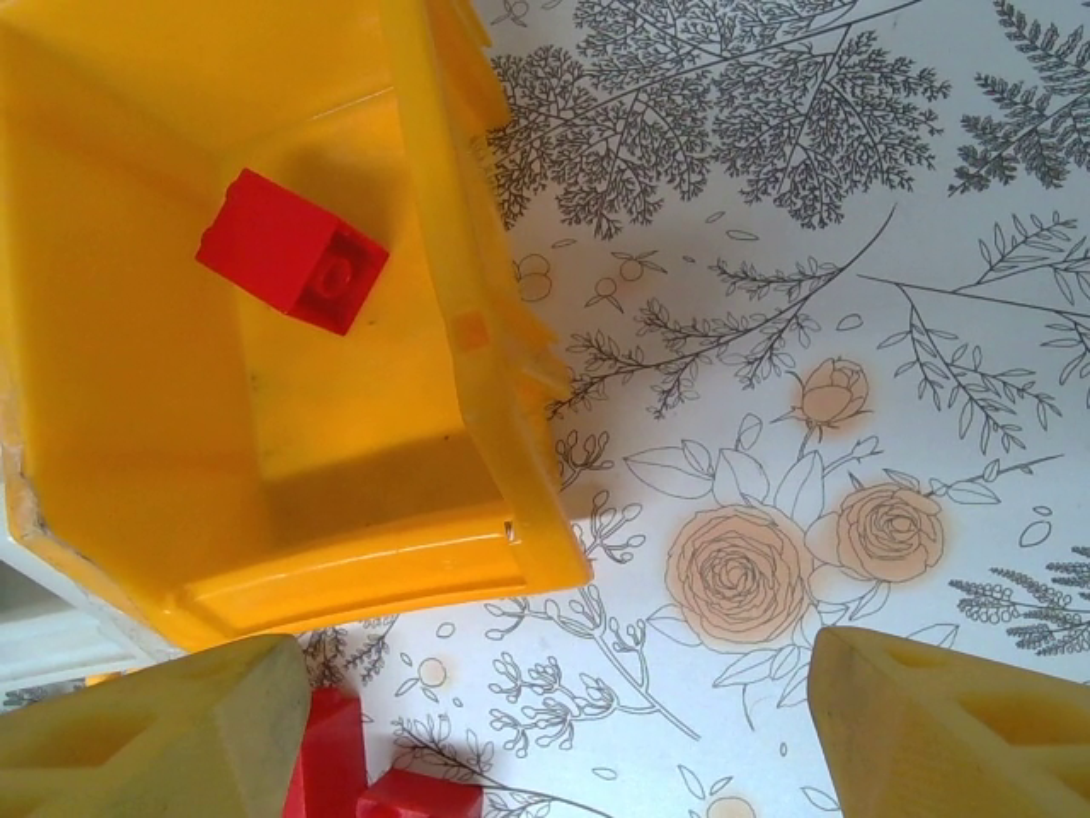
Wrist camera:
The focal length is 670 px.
(1) What is the direct line distance between the orange bin at column 235, row 469 and the red lego at column 331, row 767? Round it. Tell me briefly.
Solution: approx 9 centimeters
(2) For a 1 centimeter opening, is the red block at column 269, row 242 narrow enough? (Y/N)
Solution: N.
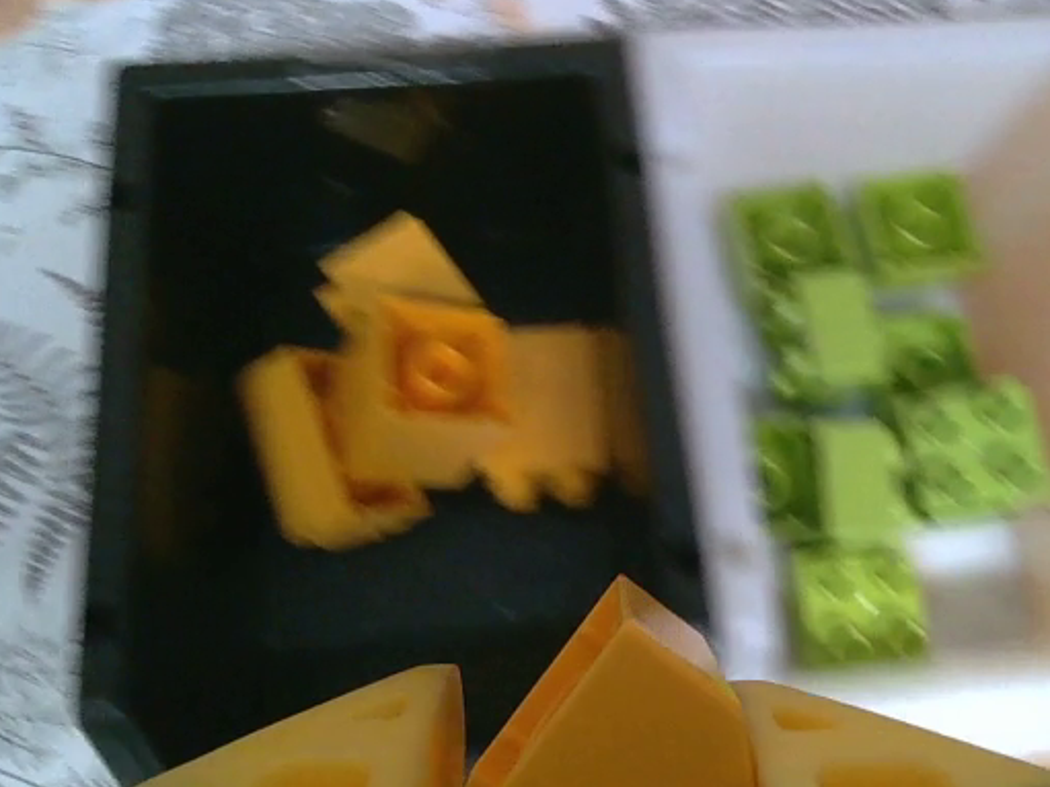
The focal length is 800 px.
(3) What is the direct line distance between the small olive-green plastic block at column 977, row 457 and the black plastic bin at column 222, row 627? Round it. Tell me briefly.
Solution: approx 19 centimeters
(4) For a 6 centimeters opening, is the small olive-green plastic block at column 977, row 457 narrow enough? (Y/N)
Solution: Y.
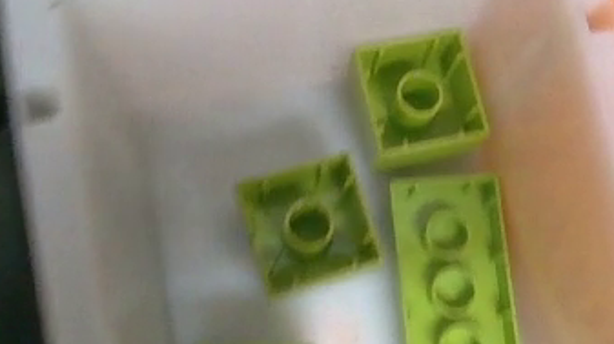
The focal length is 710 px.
(5) What is the direct line distance between the green block at column 450, row 226 and the green lego at column 418, row 80? Round it. Tell me briefly.
Solution: approx 4 centimeters
(6) For a 7 centimeters opening, is the green lego at column 418, row 80 narrow enough? (Y/N)
Solution: Y.
